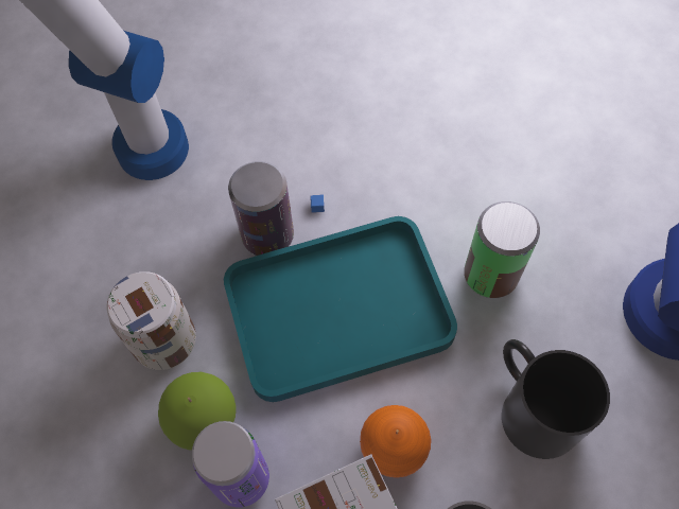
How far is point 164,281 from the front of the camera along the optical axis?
81.6 cm

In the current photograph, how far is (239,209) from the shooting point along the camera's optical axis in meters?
0.860

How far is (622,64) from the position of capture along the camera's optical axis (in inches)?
42.53

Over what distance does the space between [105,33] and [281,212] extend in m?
0.266

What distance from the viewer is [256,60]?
109.5cm

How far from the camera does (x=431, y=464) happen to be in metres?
0.843

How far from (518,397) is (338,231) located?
0.314m

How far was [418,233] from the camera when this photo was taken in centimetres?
94.3

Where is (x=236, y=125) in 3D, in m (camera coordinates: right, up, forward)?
(-0.140, 0.175, 1.046)

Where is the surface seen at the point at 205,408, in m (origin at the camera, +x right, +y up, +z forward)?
(-0.139, -0.160, 0.798)

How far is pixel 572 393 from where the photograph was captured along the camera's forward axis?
0.857 meters

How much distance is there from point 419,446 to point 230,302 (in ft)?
0.905

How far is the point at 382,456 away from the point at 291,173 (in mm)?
397

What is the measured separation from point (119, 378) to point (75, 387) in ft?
0.167

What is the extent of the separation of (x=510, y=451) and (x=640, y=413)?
0.151 m

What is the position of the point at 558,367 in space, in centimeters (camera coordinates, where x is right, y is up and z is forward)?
(23.0, -11.9, 82.3)

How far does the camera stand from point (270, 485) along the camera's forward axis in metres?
0.835

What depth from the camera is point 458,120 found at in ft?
3.424
